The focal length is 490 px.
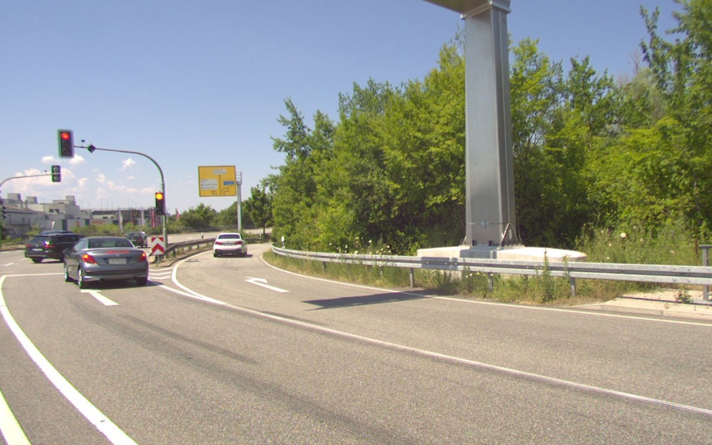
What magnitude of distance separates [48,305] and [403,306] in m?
7.32

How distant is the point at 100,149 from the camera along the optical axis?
26121 mm

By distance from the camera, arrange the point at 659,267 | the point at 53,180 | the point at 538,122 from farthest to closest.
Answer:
the point at 53,180 → the point at 538,122 → the point at 659,267

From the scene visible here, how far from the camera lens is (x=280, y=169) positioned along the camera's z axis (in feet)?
112

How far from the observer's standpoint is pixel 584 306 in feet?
29.5

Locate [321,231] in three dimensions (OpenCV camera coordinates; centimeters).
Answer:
(-152, 38, 2240)

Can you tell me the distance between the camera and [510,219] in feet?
44.0

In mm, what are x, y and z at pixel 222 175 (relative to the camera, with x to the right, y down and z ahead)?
(-15568, -5342, 57940)

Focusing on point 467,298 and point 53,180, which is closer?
point 467,298

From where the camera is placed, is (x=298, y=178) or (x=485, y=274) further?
(x=298, y=178)

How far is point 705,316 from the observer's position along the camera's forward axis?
750 cm

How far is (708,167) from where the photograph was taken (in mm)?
12765

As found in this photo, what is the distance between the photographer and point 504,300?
10399 mm

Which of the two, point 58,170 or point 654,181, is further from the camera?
point 58,170

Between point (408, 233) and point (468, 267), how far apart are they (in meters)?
7.85

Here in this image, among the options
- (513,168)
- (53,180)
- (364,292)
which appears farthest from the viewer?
(53,180)

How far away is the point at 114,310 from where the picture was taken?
9573 mm

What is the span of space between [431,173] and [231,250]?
47.1ft

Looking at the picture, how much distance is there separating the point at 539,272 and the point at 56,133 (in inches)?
964

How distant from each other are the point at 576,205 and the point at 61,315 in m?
15.5

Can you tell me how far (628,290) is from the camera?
9467mm

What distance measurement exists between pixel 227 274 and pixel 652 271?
1409cm

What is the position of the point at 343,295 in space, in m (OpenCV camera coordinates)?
(-0.29, 1.69, 11.53)
